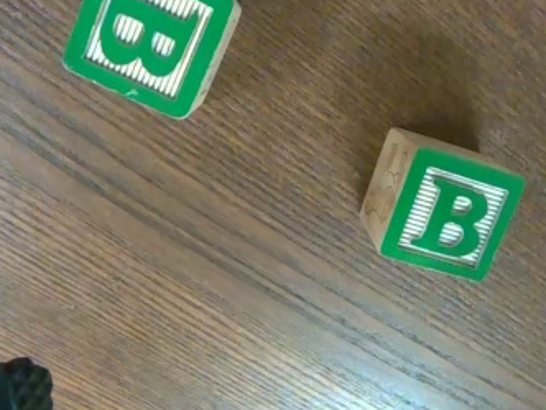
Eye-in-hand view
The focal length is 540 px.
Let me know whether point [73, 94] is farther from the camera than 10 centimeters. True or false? True.
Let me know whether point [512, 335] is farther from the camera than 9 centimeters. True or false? True.
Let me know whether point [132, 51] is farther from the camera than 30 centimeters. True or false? False.
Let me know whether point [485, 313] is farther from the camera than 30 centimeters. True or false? False.
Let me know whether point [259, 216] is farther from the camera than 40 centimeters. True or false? False.
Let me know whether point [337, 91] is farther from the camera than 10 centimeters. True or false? True.
